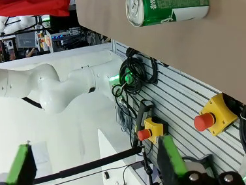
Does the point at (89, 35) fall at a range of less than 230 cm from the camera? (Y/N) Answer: N.
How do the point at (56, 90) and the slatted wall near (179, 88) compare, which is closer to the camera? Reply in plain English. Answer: Should be the slatted wall near (179, 88).
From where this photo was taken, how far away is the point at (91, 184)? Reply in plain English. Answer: 239.0 cm from the camera.
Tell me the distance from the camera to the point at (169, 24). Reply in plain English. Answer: The depth is 46.9 cm.
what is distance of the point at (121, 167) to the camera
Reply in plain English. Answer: 108.9 cm or so.
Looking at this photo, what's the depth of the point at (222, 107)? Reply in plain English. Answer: Looks like 50.8 cm.
